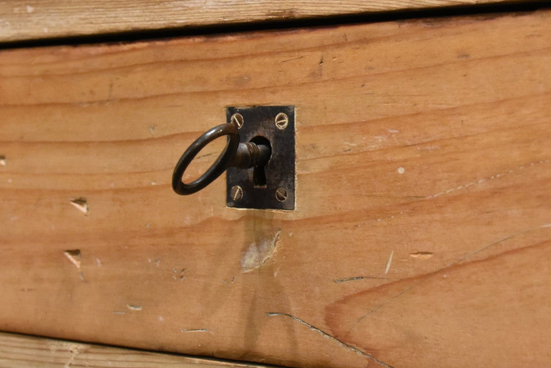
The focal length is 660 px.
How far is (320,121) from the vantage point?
0.28 meters

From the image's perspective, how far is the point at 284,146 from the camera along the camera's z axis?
0.29m

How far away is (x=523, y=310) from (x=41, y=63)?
27 cm

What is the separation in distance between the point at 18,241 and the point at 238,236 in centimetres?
14

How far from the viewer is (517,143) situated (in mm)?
239

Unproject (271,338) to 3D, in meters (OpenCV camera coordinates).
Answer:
(0.00, 0.07, 0.31)

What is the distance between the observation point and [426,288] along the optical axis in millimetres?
263

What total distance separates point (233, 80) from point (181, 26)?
40 mm

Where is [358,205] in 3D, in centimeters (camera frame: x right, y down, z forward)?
(3, 1, 28)

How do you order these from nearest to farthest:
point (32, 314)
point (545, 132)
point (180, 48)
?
point (545, 132) < point (180, 48) < point (32, 314)

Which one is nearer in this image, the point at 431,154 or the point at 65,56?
the point at 431,154

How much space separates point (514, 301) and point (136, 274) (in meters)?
0.18

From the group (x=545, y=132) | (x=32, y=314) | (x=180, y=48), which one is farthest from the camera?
(x=32, y=314)

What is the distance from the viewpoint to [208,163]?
1.03 feet

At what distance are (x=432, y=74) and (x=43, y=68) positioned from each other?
214mm

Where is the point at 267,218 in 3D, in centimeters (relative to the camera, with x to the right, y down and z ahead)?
(0, 2, 30)

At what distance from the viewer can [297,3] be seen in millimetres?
283

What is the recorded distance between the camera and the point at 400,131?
262mm

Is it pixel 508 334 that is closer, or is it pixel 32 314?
pixel 508 334

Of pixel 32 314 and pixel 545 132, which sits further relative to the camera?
pixel 32 314

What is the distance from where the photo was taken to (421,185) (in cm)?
26

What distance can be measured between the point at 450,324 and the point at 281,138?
0.35 feet

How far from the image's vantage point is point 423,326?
0.27 meters
